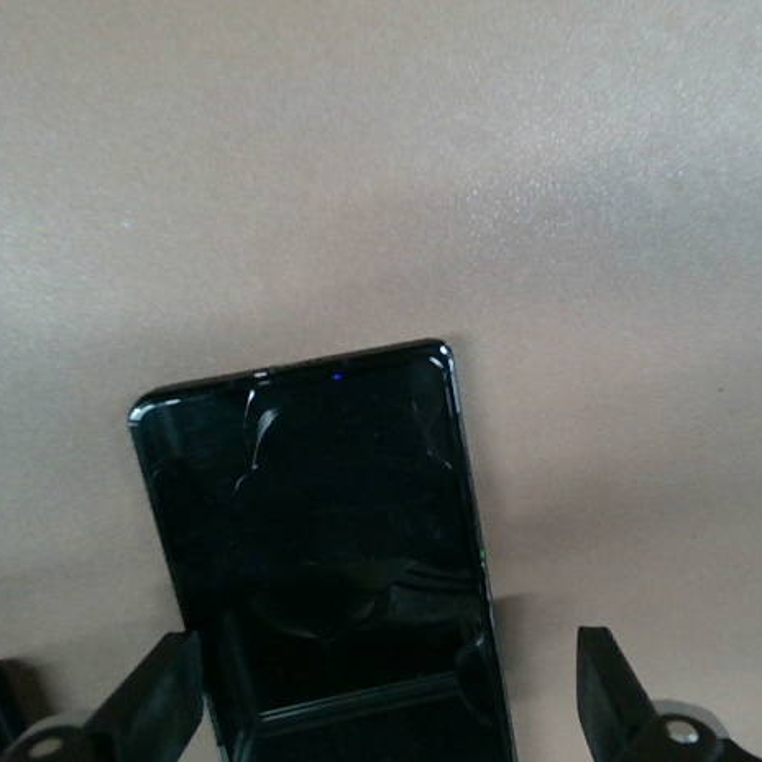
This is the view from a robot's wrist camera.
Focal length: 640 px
how much do we translate the arm in the plane at right angles to the fingers to target the slab phone seen at column 332, row 550
Round it.
Go 1 centimeter left and 3 centimeters up.
So how far away from us is the slab phone seen at column 332, row 550 in this picture? Round it.
Roughly 15 centimeters.
